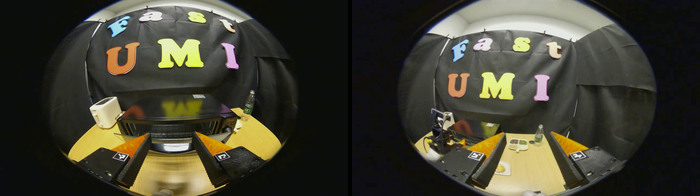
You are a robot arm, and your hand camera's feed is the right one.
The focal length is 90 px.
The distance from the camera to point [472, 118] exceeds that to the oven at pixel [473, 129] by 0.301 m.
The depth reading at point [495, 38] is 0.764 m.
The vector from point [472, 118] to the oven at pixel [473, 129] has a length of 0.379 m.
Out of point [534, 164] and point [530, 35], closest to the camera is point [534, 164].
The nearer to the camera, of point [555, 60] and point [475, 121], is point [475, 121].
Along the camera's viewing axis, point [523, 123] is 0.876 m out.
